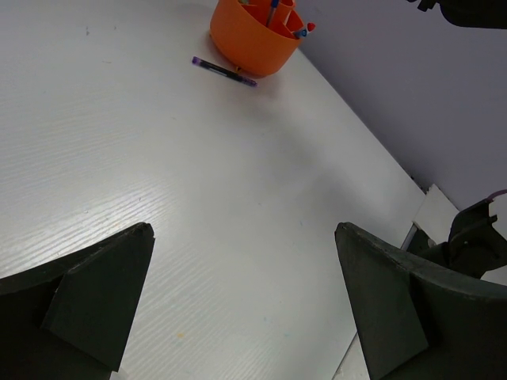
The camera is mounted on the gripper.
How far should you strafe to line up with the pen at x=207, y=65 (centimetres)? 6.8 cm left
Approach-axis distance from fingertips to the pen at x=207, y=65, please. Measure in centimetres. 37.4 cm
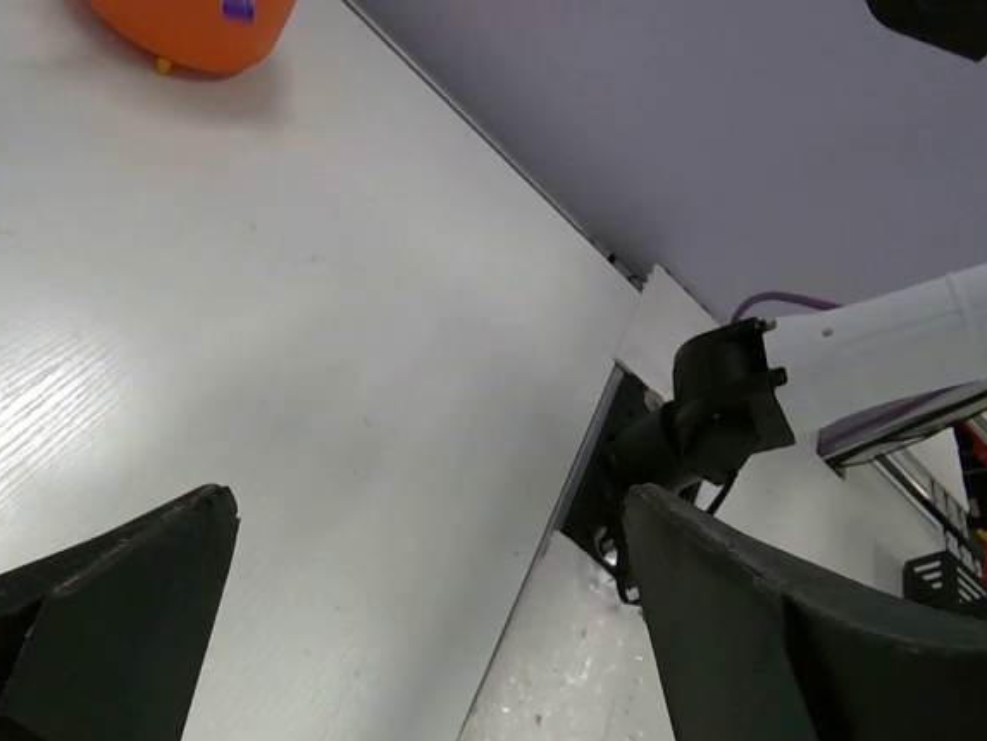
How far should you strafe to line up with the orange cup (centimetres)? 15.4 cm left
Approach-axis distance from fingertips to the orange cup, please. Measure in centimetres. 38.7 cm
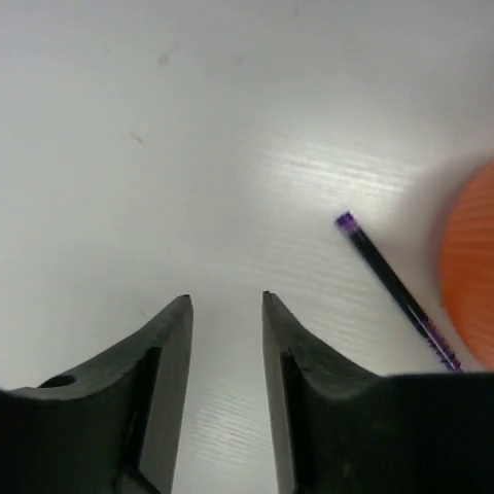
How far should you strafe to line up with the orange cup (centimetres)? 10.5 cm right
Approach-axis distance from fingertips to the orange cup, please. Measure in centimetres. 1.5 cm
